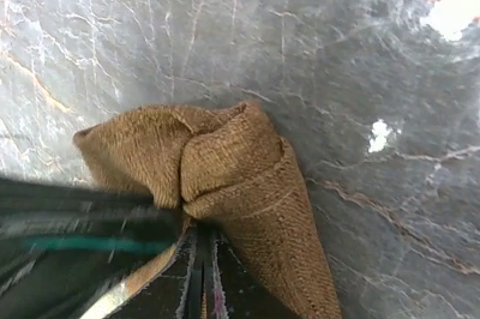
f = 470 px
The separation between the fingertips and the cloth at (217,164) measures 40 millimetres.
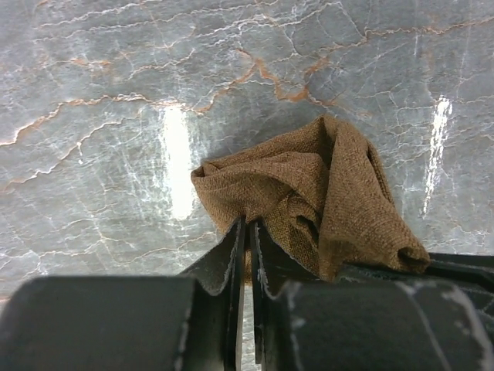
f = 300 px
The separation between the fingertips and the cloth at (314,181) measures 41 millimetres.
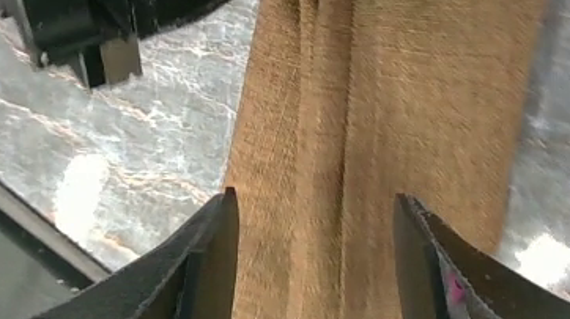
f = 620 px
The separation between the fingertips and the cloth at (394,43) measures 60 millimetres.
